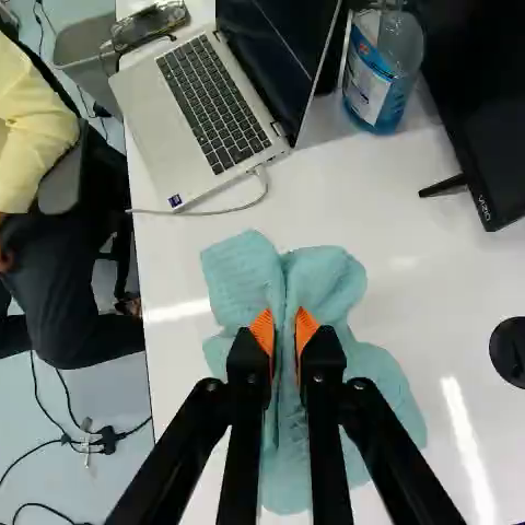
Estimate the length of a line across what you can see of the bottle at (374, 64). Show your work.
Physical size ≈ 9.2 cm
Edge pixels: (348, 60), (418, 71)
Apparent size = sqrt((418 - 348)^2 + (71 - 60)^2) = 71 px
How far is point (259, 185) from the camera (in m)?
0.414
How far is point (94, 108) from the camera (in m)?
1.488
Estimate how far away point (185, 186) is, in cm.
41.5
